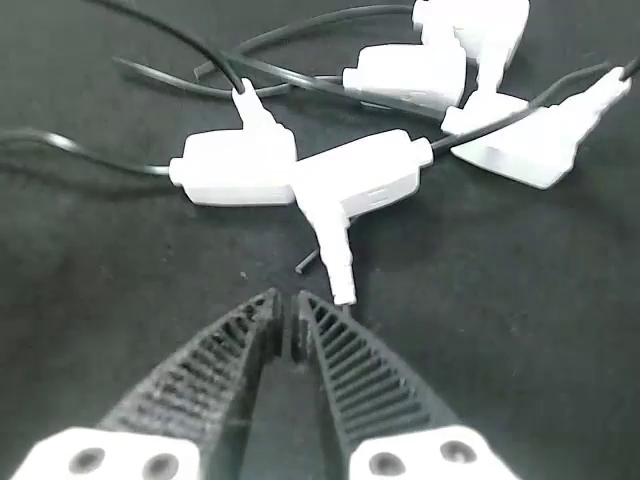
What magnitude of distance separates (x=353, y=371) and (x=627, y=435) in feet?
0.392

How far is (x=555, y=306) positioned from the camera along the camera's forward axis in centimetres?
17.4

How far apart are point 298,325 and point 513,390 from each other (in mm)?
89

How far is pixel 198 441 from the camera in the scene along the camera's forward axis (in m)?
0.079

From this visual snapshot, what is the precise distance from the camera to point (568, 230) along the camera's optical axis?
18.8cm

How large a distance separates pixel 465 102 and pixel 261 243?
12.1 cm

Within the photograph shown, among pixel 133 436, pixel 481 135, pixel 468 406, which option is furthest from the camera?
pixel 481 135

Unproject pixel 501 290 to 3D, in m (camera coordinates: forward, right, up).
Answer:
(0.177, 0.073, -0.022)

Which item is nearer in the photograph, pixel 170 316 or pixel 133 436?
pixel 133 436

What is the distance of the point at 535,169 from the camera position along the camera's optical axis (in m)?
0.195

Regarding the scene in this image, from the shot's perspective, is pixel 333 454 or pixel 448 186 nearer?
pixel 333 454

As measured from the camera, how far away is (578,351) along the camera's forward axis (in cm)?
16.6

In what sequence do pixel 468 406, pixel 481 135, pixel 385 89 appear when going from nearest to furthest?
pixel 468 406, pixel 481 135, pixel 385 89

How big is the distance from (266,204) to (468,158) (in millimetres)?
93

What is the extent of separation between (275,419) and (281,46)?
186mm

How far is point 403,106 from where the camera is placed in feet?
0.718

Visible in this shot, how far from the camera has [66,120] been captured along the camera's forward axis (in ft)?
0.746

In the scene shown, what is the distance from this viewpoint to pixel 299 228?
19.4cm

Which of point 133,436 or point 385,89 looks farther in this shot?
point 385,89

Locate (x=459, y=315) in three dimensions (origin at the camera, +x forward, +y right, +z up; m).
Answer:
(0.174, 0.055, -0.031)

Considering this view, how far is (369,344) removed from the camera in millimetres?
104

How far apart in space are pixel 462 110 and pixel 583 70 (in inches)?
3.11

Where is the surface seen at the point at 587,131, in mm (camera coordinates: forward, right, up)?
(186, 111, 42)
